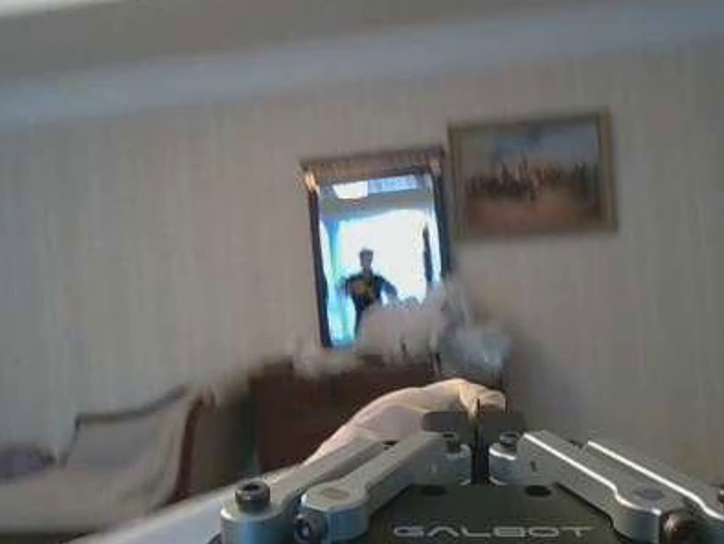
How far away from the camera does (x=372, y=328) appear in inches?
136.31

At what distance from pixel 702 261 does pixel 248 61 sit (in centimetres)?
256.9

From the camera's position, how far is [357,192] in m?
3.739

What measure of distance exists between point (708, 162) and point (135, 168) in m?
3.016

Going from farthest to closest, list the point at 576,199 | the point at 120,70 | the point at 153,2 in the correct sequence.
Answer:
1. the point at 120,70
2. the point at 576,199
3. the point at 153,2

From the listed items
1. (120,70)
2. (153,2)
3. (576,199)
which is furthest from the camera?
(120,70)

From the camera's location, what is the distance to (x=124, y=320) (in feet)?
13.434

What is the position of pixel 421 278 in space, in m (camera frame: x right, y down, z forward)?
(0.309, 0.032, 3.674)

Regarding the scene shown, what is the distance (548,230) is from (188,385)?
6.839ft

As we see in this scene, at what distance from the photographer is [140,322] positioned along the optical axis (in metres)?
4.072

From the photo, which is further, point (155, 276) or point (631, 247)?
point (155, 276)

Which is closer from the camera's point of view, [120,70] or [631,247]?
[631,247]

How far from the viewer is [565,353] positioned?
3.559 m

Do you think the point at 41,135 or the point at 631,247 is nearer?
the point at 631,247

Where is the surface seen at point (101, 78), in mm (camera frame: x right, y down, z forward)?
(-1429, -1075, 4100)

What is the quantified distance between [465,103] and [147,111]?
174.3cm

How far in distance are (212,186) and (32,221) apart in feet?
3.570

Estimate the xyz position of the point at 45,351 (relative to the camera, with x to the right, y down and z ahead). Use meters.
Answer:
(-1.763, 0.446, 4.211)

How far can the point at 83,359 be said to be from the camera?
4.154 metres

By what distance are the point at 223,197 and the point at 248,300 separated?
0.571 m

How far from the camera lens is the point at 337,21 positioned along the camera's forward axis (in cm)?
347.1

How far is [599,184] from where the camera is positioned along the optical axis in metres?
3.495

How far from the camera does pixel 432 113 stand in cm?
368.7
